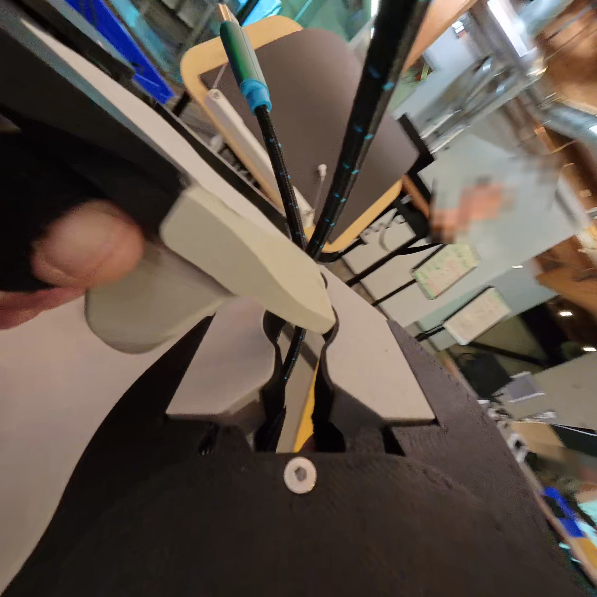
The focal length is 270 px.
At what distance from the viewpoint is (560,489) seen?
2.366m

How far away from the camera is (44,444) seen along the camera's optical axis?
0.184m

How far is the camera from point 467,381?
2.627 metres

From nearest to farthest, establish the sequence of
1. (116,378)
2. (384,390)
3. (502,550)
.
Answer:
(502,550)
(384,390)
(116,378)

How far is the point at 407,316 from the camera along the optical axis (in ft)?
15.749

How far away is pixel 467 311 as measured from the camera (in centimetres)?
148.8

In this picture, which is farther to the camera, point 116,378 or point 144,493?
point 116,378

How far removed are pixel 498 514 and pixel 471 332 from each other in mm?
1804

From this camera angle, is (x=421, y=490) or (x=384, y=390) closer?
(x=421, y=490)

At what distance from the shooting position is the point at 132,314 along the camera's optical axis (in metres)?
0.075

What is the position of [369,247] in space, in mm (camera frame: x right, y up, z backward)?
(1201, 877, -4486)

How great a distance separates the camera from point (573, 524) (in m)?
2.137

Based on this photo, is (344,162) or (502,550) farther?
(344,162)

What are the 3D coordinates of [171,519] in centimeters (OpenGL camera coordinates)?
(-2.1, -3.6, -4.5)

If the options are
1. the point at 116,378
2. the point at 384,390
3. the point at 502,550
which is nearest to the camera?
the point at 502,550

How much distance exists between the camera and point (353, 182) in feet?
0.263

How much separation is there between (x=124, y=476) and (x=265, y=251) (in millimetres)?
55

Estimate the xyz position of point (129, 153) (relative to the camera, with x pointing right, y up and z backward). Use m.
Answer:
(-0.032, 0.027, -0.050)

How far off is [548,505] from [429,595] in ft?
10.243

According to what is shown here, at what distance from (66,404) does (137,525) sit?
222 millimetres

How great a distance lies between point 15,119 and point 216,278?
45mm

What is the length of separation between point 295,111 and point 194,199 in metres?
0.434

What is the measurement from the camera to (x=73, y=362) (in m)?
0.222
